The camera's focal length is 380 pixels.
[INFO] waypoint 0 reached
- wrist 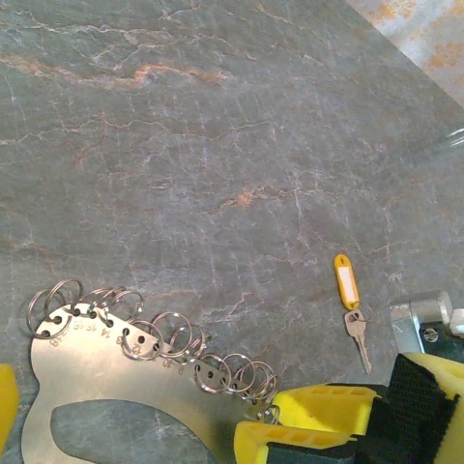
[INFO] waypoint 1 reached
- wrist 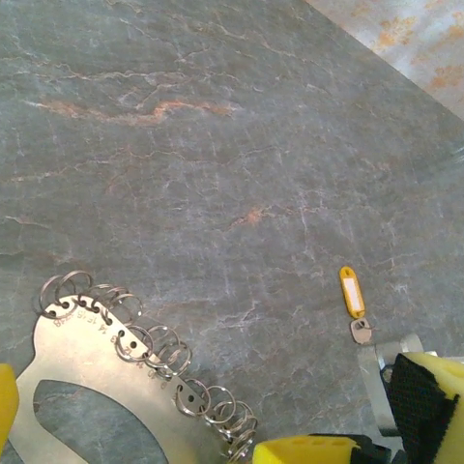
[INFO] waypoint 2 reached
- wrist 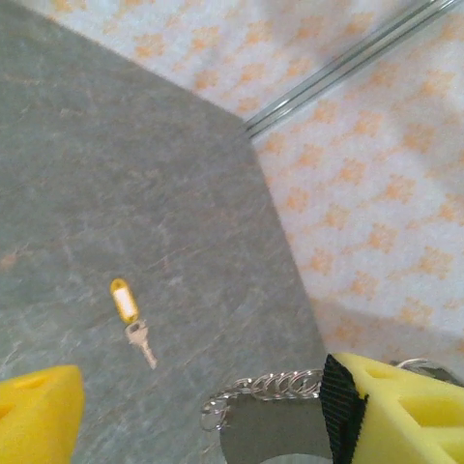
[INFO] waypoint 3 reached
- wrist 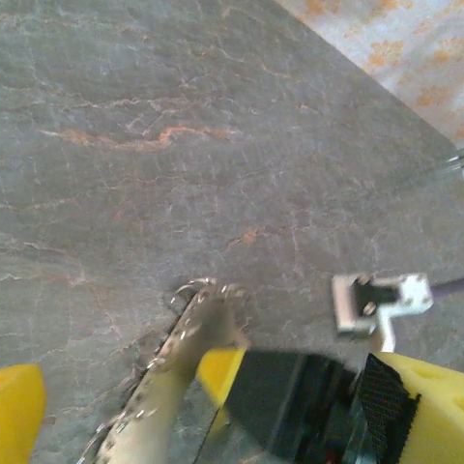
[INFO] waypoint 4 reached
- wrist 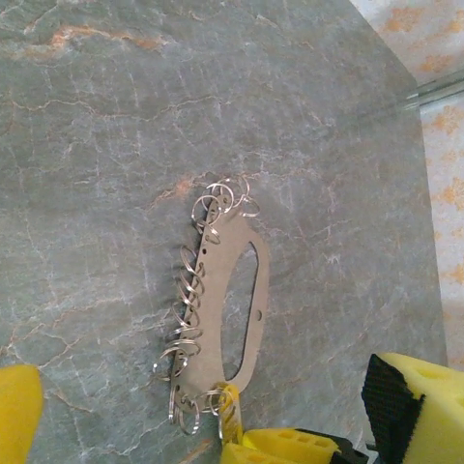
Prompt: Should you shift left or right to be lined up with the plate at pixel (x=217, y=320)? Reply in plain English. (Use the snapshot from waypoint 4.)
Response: It's right for the plate at pixel (x=217, y=320).

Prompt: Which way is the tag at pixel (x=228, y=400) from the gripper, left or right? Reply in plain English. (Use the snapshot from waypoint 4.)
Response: That's right.

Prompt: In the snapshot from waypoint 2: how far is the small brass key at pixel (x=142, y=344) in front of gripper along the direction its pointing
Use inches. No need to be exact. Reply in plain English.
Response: Approximately 9 in.

